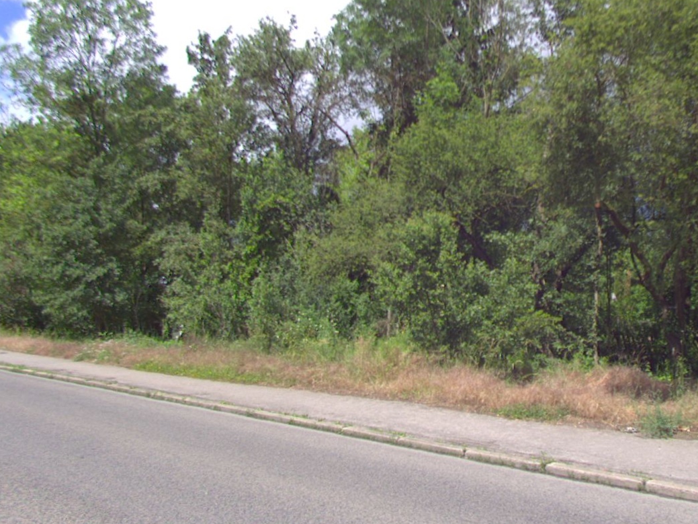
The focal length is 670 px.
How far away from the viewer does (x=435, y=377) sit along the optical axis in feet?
35.1

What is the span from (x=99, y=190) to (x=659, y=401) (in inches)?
863

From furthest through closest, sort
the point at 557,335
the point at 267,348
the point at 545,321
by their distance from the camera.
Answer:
the point at 267,348 > the point at 557,335 > the point at 545,321

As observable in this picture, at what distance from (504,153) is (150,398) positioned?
28.0 ft

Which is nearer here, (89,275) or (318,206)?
(318,206)

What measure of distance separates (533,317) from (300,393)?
4.57 metres

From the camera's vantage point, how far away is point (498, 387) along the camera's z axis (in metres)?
9.38

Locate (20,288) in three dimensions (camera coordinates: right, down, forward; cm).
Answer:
(-1367, 111, 3046)

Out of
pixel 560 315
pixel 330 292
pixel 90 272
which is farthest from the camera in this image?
pixel 90 272

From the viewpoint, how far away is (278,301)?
16.0 m

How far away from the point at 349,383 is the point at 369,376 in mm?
373

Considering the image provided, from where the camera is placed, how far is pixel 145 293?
2828 cm

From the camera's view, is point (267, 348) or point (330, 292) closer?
point (267, 348)

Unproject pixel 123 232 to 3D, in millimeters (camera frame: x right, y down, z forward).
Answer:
(-7943, -999, 25363)

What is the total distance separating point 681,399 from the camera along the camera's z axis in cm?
876

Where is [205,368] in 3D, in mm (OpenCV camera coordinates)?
(-3022, 2254, 14929)

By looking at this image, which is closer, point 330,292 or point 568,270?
point 568,270

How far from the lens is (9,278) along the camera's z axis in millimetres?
30084

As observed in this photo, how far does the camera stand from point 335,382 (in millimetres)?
11978

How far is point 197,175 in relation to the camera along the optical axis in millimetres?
24521

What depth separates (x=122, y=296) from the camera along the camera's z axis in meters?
24.4

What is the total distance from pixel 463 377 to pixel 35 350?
17.1 meters

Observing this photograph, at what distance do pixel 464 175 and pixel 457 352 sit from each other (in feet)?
17.0
